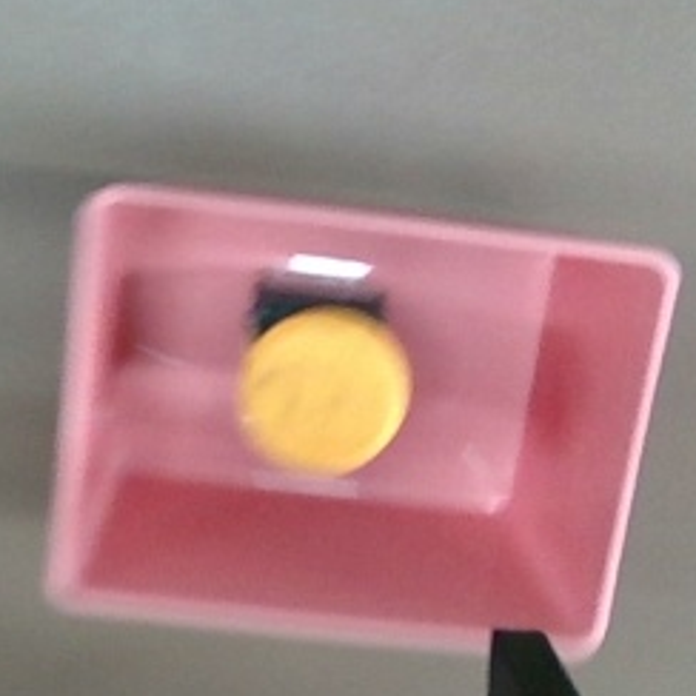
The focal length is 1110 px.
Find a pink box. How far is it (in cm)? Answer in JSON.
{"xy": [483, 523], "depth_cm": 34.7}
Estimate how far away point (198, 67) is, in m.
0.327
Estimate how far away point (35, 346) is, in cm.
34.2
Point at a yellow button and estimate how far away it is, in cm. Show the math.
Pixel: (326, 380)
Edge pixels: (238, 390), (409, 390)
Span in pixels = 409 − 238 = 171 px
Actual span ≈ 4.0 cm
Depth = focal length × actual span ÷ span in pixels = 1110 × 4.0 ÷ 171 = 26.0 cm
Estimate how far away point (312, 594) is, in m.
0.300
